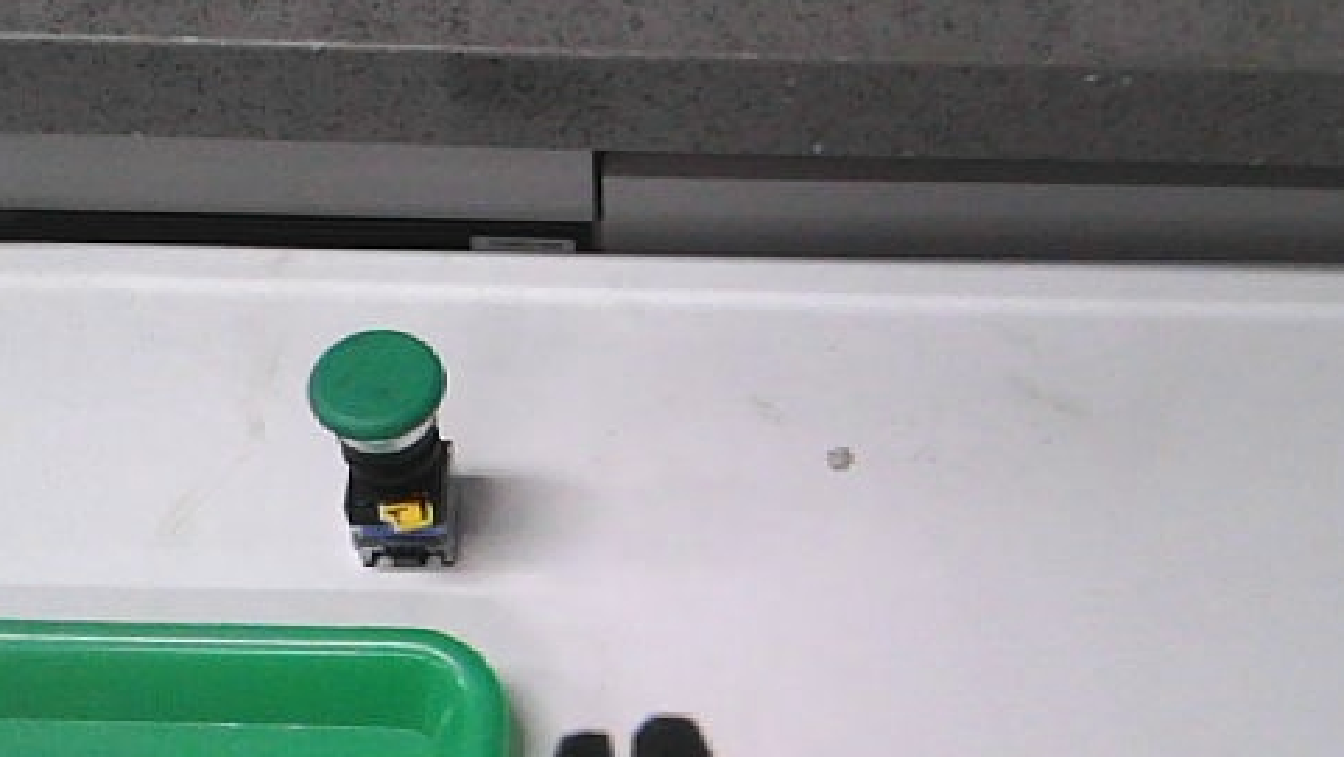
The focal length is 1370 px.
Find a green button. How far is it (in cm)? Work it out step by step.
Location: (378, 384)
Edge pixels: (311, 385), (445, 385)
Size in the image = 445 - 311 = 134 px
Real size ~ 3.7 cm
Distance = focal length * real size / size in the image = 1370 * 3.7 / 134 = 37.8 cm
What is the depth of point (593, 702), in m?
0.41
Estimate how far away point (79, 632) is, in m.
0.39
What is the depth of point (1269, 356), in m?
0.49
